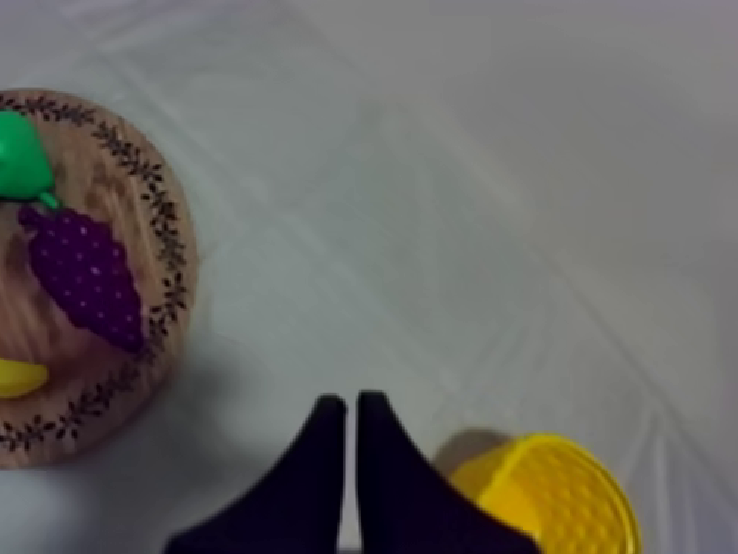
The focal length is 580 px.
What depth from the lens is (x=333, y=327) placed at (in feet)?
1.52

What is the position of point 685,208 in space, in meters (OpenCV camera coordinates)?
(0.293, -0.064, 0.471)

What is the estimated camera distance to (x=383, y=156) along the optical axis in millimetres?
540

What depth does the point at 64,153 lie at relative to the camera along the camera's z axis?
0.41 m

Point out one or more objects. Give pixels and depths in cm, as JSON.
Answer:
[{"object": "grapes", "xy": [83, 273], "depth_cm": 34.8}, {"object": "basket", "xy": [548, 492], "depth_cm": 46.1}]

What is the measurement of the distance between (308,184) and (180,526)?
11.84 inches

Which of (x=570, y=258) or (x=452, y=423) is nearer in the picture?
(x=452, y=423)

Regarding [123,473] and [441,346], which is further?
[441,346]

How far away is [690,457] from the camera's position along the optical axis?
0.60 metres

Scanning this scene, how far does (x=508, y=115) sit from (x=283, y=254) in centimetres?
24.9

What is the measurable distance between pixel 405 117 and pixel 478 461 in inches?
13.61

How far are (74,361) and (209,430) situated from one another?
0.11 metres

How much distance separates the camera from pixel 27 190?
0.37 meters

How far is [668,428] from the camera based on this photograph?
59.6 cm

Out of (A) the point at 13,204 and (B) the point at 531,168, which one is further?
(B) the point at 531,168

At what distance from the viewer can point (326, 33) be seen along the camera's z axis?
22.23 inches

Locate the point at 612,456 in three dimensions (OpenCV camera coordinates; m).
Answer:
(0.256, 0.189, 0.546)

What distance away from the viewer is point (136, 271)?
0.40m
